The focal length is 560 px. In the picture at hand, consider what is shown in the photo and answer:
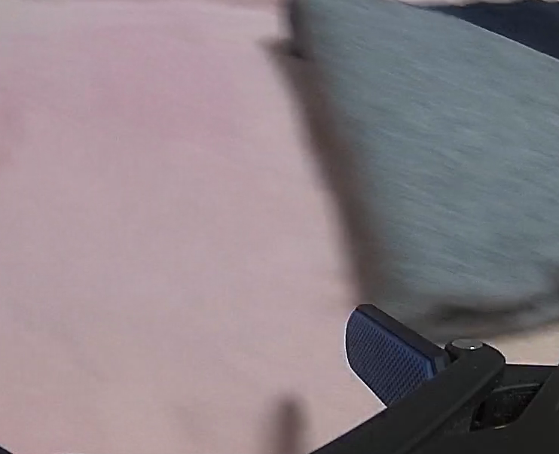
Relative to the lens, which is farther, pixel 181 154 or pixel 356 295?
pixel 181 154

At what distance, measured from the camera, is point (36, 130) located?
1.025 ft

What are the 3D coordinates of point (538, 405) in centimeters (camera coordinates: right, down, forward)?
(4.4, 2.9, 8.3)

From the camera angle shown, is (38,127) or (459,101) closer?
(459,101)

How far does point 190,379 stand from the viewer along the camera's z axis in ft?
0.645

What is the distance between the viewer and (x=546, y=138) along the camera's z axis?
0.887ft

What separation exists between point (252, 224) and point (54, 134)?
14.1 cm

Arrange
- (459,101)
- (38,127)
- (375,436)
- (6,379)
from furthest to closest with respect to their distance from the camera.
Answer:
1. (38,127)
2. (459,101)
3. (6,379)
4. (375,436)

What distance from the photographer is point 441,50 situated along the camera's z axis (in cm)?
30.1

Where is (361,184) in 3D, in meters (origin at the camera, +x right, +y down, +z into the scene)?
(0.035, -0.017, 0.236)

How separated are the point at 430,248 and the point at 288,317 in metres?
0.061

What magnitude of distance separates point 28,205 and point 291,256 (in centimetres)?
13.3

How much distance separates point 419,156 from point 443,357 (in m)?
0.153

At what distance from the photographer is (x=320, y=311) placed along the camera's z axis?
22.3cm

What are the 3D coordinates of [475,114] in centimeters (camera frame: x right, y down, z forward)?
(10.2, -5.4, 27.2)

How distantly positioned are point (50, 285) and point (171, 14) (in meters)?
0.301

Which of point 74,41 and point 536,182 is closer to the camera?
point 536,182

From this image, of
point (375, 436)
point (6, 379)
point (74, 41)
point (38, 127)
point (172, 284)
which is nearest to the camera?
point (375, 436)

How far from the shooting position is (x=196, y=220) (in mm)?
260

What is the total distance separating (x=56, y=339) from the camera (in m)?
0.204

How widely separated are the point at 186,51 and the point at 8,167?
0.166 metres

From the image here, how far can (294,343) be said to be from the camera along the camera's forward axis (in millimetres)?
211

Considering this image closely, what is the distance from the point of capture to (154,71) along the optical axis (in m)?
0.369
